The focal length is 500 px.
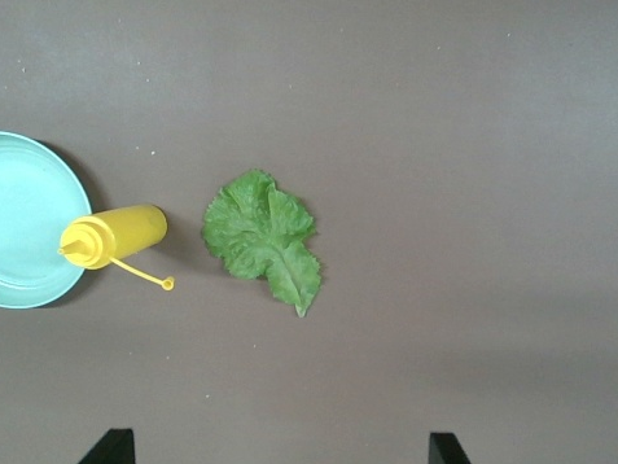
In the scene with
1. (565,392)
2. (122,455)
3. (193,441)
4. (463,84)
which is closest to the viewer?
(122,455)

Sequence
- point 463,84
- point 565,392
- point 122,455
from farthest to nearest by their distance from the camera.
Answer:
point 565,392 → point 463,84 → point 122,455

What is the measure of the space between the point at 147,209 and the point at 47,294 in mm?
161

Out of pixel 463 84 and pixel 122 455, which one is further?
pixel 463 84

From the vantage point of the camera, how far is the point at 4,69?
0.565 m

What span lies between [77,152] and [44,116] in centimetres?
5.2

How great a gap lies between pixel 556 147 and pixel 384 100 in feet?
0.629

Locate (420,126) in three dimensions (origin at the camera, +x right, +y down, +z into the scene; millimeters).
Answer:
(120, -113, 543)

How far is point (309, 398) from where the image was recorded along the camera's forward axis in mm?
595

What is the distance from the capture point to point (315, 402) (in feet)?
1.951

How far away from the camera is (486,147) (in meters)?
0.541

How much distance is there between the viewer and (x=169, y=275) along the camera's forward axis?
58.6cm

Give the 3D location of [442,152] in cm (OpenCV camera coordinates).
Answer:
(14.4, -8.6, 54.5)

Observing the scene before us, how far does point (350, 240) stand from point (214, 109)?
0.207m

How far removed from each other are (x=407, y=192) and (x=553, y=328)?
0.760 feet

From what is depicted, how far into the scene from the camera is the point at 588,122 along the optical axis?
20.87 inches

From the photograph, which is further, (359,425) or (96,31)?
(359,425)

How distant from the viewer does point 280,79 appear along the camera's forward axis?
0.546 metres

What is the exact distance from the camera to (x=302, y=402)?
596 millimetres

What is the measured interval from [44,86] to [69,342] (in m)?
0.298

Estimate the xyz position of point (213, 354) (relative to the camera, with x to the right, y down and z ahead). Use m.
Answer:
(-0.115, 0.147, 0.596)

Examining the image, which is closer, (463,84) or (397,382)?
(463,84)

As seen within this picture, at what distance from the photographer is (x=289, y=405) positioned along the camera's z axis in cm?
59.8
